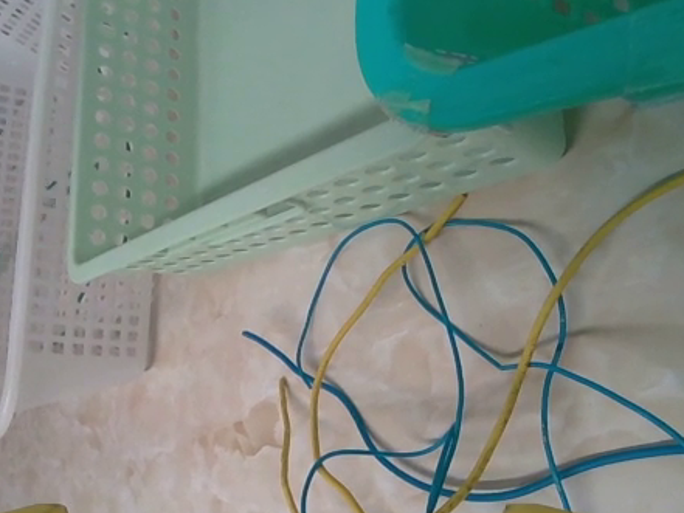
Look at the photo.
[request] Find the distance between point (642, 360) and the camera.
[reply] 19.8 cm.
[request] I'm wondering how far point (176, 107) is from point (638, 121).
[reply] 27.9 cm.
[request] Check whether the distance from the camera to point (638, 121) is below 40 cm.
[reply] Yes.
